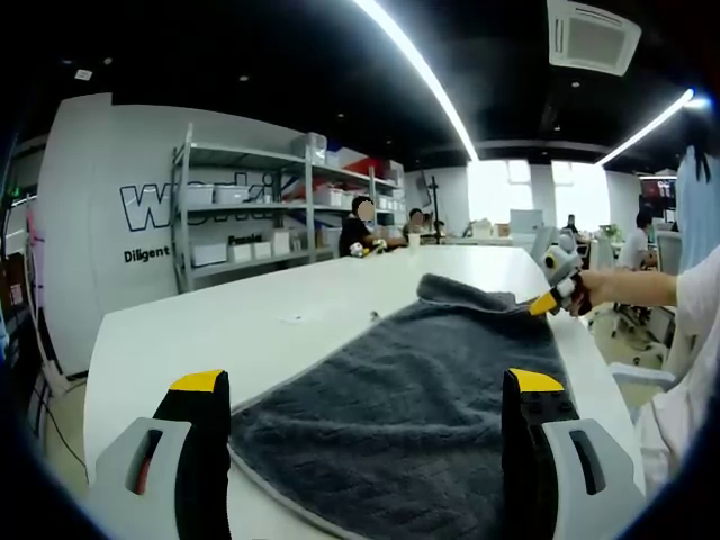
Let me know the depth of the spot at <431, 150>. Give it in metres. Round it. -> 5.1
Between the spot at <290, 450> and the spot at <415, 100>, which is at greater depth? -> spot at <415, 100>
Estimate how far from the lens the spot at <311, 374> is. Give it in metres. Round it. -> 0.3
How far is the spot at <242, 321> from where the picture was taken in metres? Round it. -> 0.5
